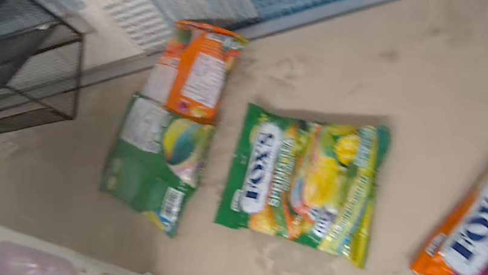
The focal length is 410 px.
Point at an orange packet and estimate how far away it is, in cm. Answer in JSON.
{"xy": [188, 77], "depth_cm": 54.5}
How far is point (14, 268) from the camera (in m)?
0.29
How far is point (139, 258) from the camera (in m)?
0.51
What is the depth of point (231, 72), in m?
0.57
